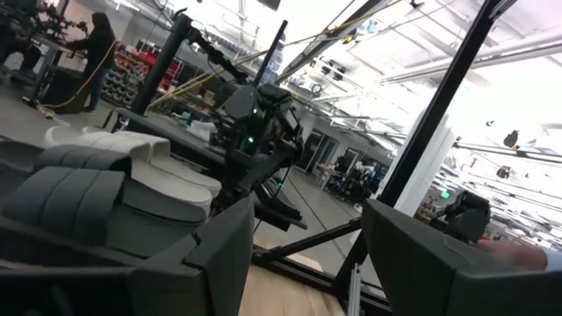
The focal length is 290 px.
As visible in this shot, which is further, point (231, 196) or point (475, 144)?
point (475, 144)

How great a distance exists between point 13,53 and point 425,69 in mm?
4851

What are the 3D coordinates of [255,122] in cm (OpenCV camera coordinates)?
(-5.9, -8.2, 60.9)

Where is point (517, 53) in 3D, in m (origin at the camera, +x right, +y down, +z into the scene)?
(2.318, -1.057, 2.786)

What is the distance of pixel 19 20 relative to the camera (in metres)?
2.966

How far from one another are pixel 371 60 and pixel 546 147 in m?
2.704

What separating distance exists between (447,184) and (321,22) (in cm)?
334.2

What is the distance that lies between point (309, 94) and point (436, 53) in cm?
194.9

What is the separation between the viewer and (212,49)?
1.032 metres

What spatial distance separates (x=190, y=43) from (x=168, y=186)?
73.1cm

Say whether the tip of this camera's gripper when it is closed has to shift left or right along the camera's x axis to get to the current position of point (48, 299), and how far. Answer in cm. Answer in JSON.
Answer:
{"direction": "left", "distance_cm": 4.0}

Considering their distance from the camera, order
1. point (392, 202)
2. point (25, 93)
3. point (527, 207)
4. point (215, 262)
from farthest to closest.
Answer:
point (527, 207)
point (25, 93)
point (392, 202)
point (215, 262)

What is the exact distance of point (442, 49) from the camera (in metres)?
3.395

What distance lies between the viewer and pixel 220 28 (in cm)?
442.8

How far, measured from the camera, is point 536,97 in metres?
3.496

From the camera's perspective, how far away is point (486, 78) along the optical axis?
3.591 meters

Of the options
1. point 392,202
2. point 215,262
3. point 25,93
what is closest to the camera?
point 215,262

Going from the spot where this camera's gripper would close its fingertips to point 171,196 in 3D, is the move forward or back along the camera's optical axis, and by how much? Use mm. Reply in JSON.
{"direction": "forward", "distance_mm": 281}

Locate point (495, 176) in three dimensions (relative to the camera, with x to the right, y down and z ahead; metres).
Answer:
(3.453, 0.263, 4.583)

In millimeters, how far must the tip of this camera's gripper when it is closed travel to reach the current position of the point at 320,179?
4927

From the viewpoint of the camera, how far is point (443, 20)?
3010 mm

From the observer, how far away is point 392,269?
82 mm

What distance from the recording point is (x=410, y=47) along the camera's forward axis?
3606 millimetres

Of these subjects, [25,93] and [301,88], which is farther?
[301,88]

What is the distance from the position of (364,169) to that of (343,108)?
1.117 metres

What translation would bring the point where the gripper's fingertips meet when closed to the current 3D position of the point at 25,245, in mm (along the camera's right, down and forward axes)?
(-229, 53, 129)
